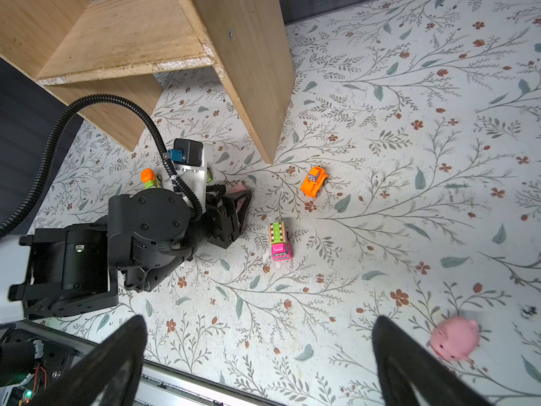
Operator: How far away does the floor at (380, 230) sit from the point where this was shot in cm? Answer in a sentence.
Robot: The scene depth at the floor at (380, 230) is 33 cm.
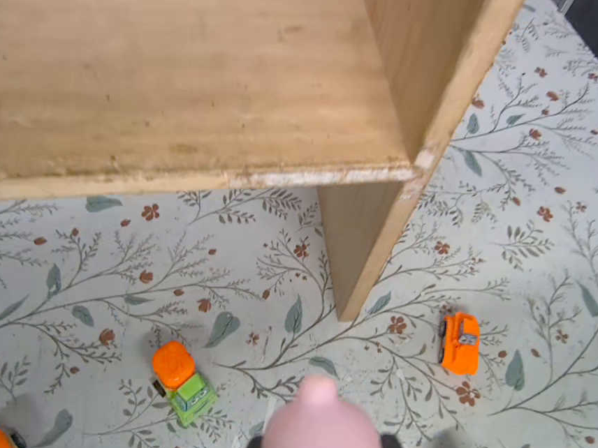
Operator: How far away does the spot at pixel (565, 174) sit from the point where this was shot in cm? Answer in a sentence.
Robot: The scene depth at the spot at pixel (565, 174) is 51 cm.
